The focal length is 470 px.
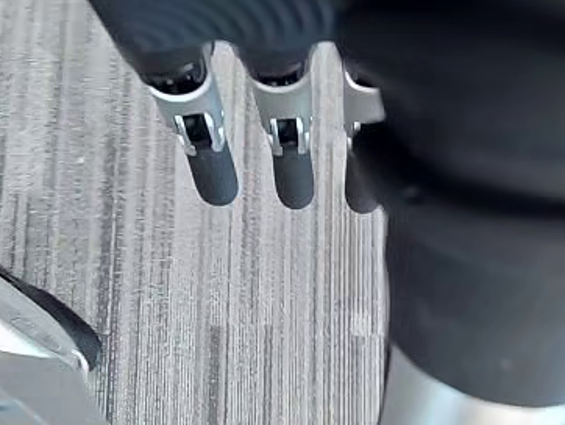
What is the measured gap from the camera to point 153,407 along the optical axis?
56.4 cm

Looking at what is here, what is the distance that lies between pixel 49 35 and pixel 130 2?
0.61 m

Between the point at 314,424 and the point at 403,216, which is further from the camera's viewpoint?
the point at 314,424

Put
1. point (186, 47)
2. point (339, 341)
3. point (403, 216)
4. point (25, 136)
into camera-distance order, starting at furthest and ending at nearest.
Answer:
point (339, 341)
point (25, 136)
point (186, 47)
point (403, 216)

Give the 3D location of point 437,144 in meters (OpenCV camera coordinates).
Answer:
(0.018, -0.008, 0.054)

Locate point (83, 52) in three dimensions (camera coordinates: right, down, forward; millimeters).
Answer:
(-224, -179, 620)

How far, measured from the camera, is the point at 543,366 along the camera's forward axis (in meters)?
0.06

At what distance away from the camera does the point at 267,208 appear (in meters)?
0.66

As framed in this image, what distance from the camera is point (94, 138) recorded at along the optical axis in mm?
603

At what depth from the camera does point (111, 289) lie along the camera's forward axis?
1.888 ft

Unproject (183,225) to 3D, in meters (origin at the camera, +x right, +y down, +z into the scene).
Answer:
(-0.121, 0.019, 0.617)

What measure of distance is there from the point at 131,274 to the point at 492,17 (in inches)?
22.93

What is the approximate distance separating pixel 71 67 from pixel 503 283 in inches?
25.16

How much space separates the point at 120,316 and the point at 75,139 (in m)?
0.21

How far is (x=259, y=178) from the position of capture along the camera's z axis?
2.184 ft

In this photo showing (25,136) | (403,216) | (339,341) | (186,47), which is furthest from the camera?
(339,341)

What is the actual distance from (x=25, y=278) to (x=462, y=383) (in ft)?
1.88

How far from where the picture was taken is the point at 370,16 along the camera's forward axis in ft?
0.18

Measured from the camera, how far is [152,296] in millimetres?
588

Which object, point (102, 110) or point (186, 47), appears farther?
point (102, 110)

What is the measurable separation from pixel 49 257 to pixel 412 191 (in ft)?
1.89

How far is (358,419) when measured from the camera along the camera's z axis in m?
0.64

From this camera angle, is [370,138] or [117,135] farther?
[117,135]
